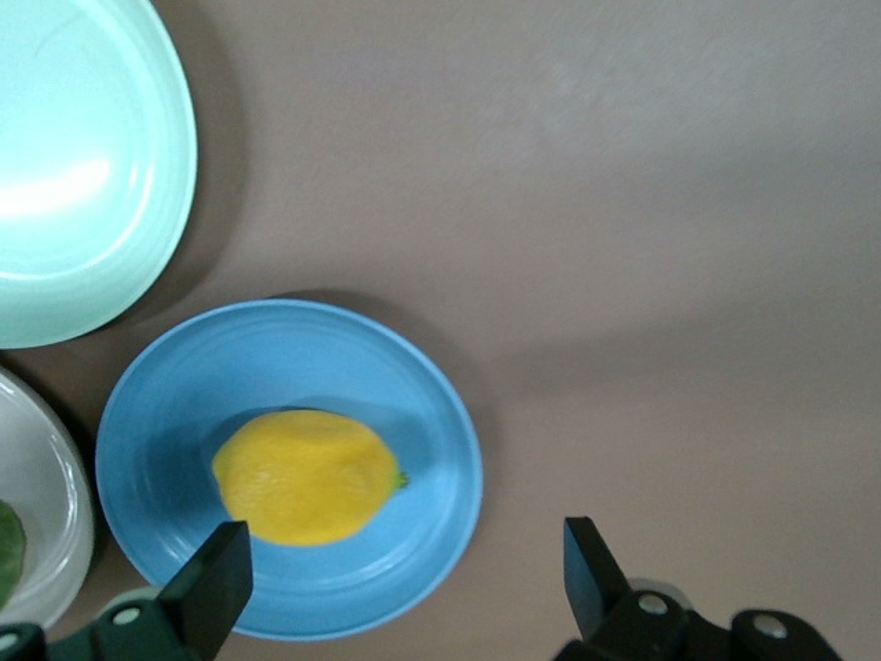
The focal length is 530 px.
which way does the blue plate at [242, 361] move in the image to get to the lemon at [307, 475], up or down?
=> Down.
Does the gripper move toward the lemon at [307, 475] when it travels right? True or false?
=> False.
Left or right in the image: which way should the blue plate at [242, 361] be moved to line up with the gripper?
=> Right.
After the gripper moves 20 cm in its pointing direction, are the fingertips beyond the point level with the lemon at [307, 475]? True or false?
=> True.
